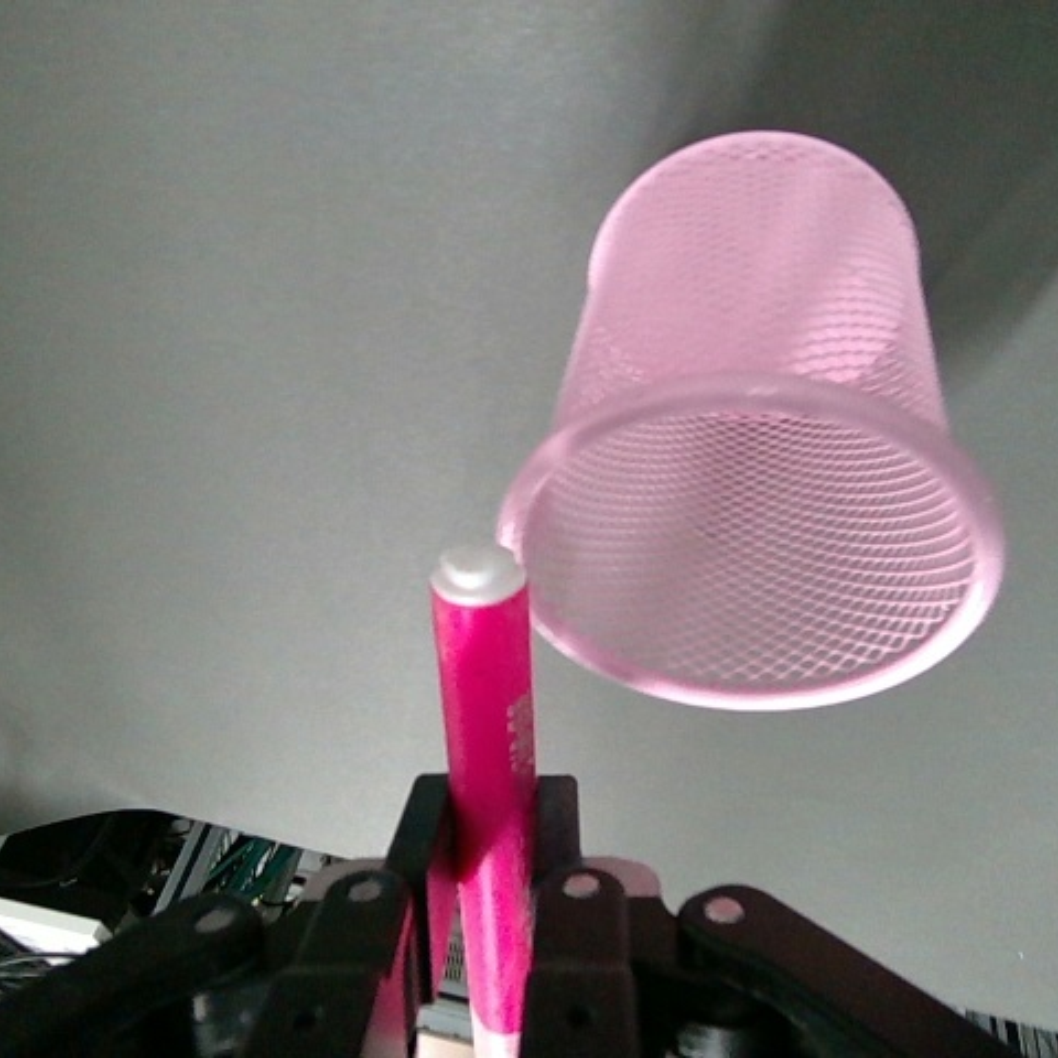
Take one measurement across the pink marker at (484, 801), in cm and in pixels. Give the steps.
Physical size ~ 1.3 cm
Endpoints: (452, 803), (533, 799)
Size in pixels = sqrt((533 - 452)**2 + (803 - 799)**2) = 81 px
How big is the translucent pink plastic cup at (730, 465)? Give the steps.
Physical size ~ 12.1 cm
Endpoints: (644, 176), (803, 706)
Size in pixels = sqrt((803 - 644)**2 + (706 - 176)**2) = 553 px
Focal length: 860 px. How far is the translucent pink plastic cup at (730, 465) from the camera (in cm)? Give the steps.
Distance = focal length * physical size / size in pixels = 860 * 12.1 / 553 = 18.8 cm
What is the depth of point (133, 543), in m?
0.35
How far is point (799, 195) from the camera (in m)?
0.17
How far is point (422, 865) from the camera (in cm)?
12.9
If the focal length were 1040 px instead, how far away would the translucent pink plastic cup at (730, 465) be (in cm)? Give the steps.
Distance = focal length * physical size / size in pixels = 1040 * 12.1 / 553 = 22.8 cm
